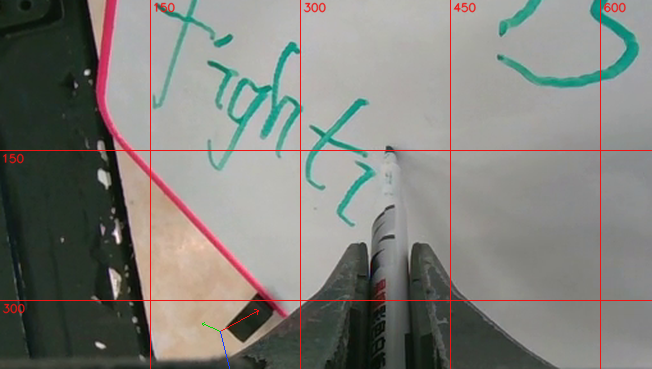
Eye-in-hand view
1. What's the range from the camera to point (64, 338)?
roughly 34.0 centimeters
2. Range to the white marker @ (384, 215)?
roughly 15.3 centimeters
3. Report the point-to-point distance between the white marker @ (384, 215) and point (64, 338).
roughly 26.1 centimeters
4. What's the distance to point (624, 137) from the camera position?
roughly 13.7 centimeters
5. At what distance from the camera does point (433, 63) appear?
roughly 16.6 centimeters
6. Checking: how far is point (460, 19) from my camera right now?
roughly 15.3 centimeters
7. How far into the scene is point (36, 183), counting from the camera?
roughly 34.8 centimeters
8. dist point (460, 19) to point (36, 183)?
roughly 28.6 centimeters
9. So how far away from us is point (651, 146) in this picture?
roughly 13.3 centimeters
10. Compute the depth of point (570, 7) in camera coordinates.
roughly 13.1 centimeters
